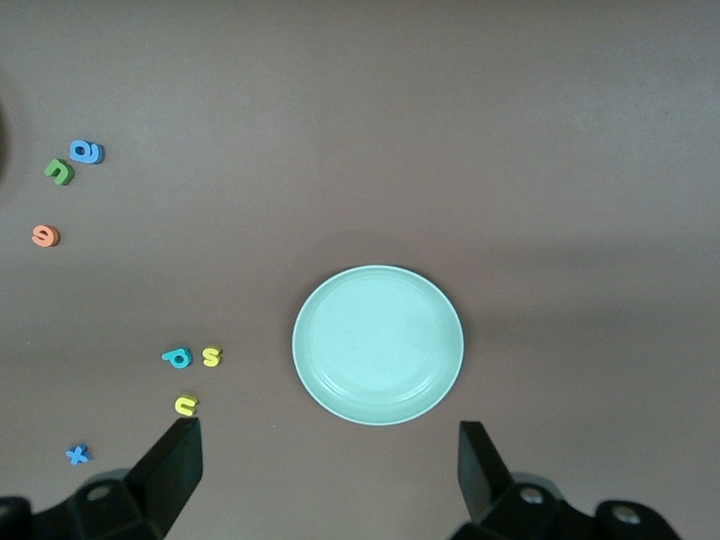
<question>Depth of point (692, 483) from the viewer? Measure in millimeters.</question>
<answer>roughly 549 millimeters</answer>
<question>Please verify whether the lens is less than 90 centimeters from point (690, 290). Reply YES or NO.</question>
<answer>YES</answer>
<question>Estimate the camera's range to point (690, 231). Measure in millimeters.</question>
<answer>roughly 485 millimeters</answer>
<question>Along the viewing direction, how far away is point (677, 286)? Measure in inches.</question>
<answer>roughly 19.6 inches</answer>
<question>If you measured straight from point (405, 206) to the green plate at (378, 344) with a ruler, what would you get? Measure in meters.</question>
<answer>roughly 0.168 meters</answer>
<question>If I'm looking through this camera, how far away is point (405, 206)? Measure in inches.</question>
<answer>roughly 19.5 inches</answer>
